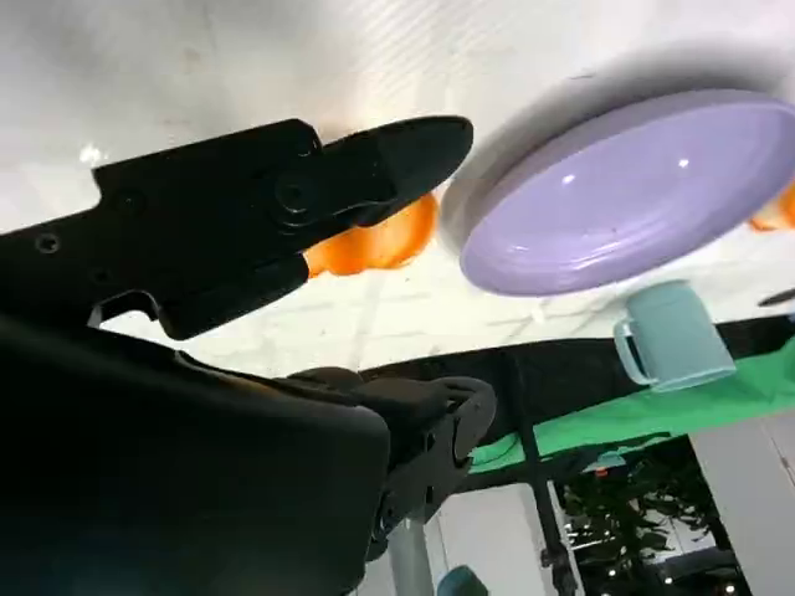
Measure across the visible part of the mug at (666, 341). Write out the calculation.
True size ~ 9.4 cm
Opposite edges: (622, 364), (710, 320)
Apparent size = sqrt((710 - 622)**2 + (364 - 320)**2) = 98 px
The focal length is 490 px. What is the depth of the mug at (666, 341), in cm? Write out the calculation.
Distance = focal length * true size / apparent size = 490 * 9.4 / 98 = 47.0 cm
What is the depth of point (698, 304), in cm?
48.1
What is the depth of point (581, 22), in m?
0.190
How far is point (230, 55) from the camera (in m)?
0.175
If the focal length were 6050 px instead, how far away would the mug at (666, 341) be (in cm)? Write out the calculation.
Distance = focal length * true size / apparent size = 6050 * 9.4 / 98 = 580.3 cm
